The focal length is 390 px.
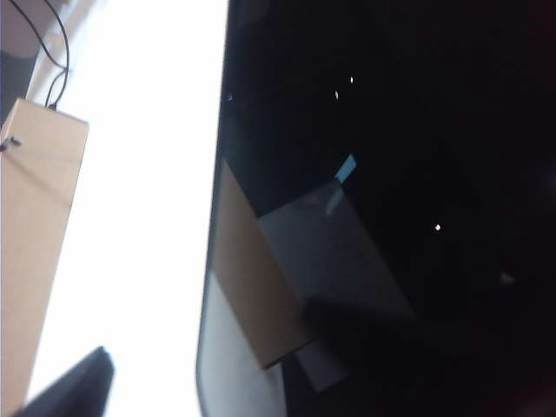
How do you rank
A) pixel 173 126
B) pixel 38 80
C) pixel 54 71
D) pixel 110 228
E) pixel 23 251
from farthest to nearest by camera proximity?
pixel 38 80
pixel 54 71
pixel 23 251
pixel 110 228
pixel 173 126

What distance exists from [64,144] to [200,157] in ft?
0.81

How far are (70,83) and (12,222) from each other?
0.29 m

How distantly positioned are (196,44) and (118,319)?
0.18 meters

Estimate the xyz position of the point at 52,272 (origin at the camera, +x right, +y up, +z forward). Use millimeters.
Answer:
(-212, -60, 366)

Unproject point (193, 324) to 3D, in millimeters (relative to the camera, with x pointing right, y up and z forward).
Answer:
(-41, -54, 183)

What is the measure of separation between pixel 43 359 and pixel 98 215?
131 mm

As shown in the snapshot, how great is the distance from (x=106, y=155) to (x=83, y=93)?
0.18 metres

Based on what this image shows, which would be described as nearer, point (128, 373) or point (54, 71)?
point (128, 373)

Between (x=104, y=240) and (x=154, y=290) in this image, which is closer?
(x=154, y=290)

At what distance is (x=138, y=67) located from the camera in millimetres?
346

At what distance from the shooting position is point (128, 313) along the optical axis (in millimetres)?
236

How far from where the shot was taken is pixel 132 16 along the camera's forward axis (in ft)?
1.33

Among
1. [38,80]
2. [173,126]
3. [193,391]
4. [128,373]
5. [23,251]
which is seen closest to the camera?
[193,391]

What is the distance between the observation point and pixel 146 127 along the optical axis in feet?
0.97

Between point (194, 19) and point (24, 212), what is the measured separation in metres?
0.23

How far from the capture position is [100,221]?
1.035ft

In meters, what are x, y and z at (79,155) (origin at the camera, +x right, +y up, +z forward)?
(-0.207, 0.053, 0.403)

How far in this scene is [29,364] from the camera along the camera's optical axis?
1.108 ft

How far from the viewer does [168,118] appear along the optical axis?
0.880 feet

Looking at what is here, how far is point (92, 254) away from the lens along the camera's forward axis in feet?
1.01

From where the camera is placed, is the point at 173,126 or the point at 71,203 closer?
the point at 173,126

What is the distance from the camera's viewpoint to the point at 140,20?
0.38 m
